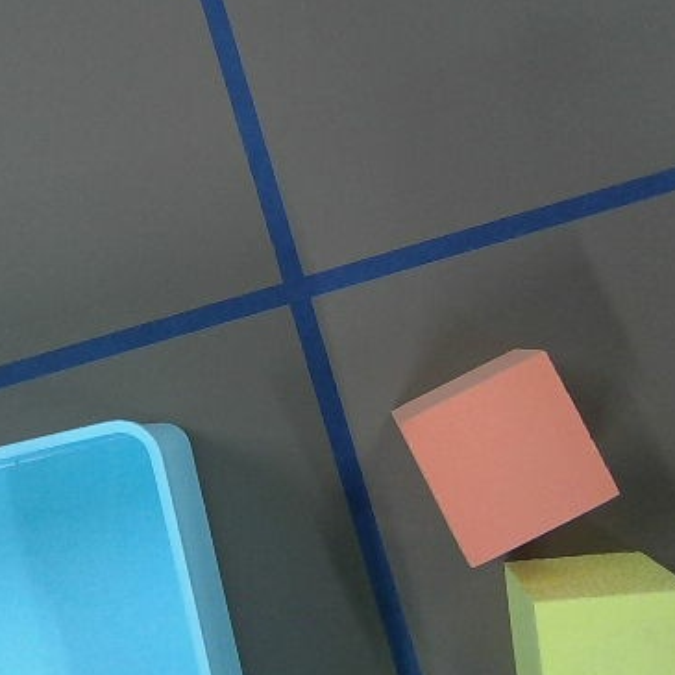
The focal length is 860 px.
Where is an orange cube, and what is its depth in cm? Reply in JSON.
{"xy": [502, 446], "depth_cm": 32.1}
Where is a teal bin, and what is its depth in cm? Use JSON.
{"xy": [24, 583], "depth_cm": 38.3}
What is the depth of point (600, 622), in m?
0.315
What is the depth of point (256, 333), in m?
0.387
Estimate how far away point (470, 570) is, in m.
0.376
